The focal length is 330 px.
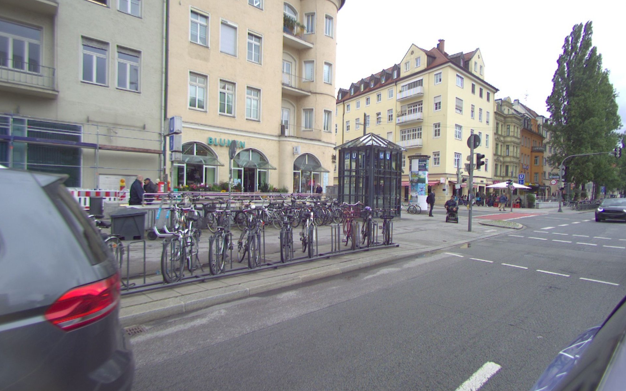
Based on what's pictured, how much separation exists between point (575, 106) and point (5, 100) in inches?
2720

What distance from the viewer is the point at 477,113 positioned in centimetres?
4737

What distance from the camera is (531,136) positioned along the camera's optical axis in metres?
65.1

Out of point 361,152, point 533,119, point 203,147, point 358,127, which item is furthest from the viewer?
point 533,119

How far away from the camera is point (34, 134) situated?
14719mm

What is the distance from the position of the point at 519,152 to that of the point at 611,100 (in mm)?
28145

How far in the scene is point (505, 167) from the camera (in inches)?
2181

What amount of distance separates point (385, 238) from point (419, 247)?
3.02 feet

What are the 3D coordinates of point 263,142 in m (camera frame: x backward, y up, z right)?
(-23.17, 3.68, -3.54)

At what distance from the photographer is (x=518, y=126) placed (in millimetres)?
55712

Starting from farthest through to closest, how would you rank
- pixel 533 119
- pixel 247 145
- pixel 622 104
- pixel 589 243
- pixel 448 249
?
1. pixel 622 104
2. pixel 533 119
3. pixel 247 145
4. pixel 589 243
5. pixel 448 249

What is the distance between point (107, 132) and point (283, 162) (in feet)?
36.6

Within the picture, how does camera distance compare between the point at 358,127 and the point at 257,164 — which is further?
the point at 358,127

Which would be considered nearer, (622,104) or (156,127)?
(156,127)

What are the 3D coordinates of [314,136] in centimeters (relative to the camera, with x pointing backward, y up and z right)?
(-2601, 453, 9)

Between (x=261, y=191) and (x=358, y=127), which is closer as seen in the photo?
(x=261, y=191)

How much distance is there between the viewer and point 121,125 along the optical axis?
1722 cm

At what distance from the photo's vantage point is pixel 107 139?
1681 centimetres

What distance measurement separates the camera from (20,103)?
14506 millimetres

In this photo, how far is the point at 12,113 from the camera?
1433cm

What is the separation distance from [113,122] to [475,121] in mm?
45684

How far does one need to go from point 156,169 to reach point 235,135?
19.1ft

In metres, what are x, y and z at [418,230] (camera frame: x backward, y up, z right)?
(-12.63, -1.30, 4.06)
